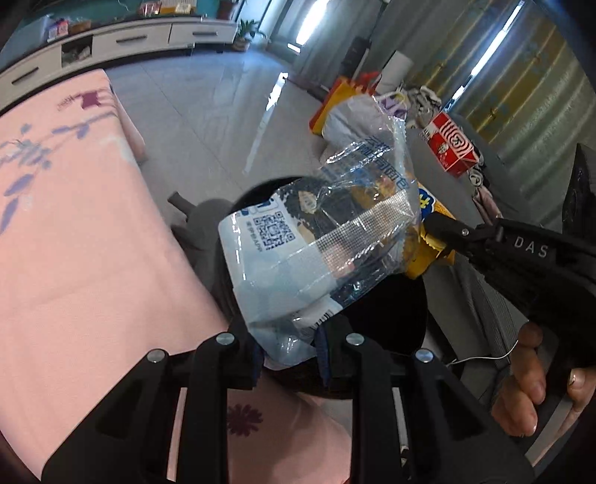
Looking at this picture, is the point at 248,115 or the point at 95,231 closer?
the point at 95,231

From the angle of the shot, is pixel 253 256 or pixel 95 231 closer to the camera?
pixel 253 256

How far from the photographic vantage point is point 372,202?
0.329ft

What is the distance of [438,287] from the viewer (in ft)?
1.996

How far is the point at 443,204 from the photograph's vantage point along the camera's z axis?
1.582 feet

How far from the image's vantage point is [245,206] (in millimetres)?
193

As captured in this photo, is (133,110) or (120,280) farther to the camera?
(133,110)

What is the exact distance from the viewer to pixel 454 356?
0.658 metres

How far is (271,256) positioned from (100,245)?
141 mm

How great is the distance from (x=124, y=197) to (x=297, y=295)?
0.168 m

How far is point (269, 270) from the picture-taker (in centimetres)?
8.5

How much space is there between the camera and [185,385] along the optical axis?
64 mm

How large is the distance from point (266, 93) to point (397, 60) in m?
0.934

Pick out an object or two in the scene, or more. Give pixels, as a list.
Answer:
- clear-and-white plastic wrapper (298, 257)
- pink-clothed table (75, 242)

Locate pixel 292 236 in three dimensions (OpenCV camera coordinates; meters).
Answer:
(0.002, -0.001, 0.091)

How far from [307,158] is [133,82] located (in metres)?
1.166

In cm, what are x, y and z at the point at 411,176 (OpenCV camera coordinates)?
(6.6, -3.4, 10.8)

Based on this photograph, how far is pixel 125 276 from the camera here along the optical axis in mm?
128
